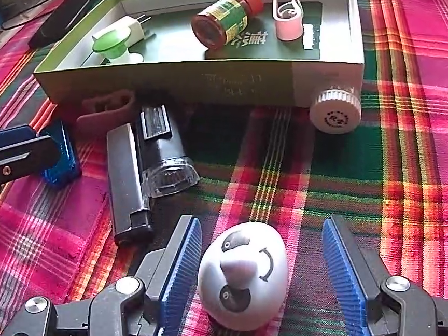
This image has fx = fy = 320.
Question: In an unmirrored copy of the camera image, which side of the tester would the egg toy appear on: left or right?
A. right B. left
Answer: A

Question: If the image were flipped left-to-right, on which side of the egg toy would the white cap at [334, 110] be, right or left?
A. right B. left
Answer: B

Question: Advising a photographer using on-camera flash on two matching objects: which risks being underexposed, the tester or the egg toy?
A. the egg toy B. the tester
Answer: B

Question: A bar sliding in from the left side of the image would reach which one last, the white cap at [334, 110] or the tester?
A. the tester B. the white cap
Answer: B

Question: If a background remover erased everything farther away than the nearer of the tester and the egg toy, would the tester be erased?
A. no B. yes
Answer: B

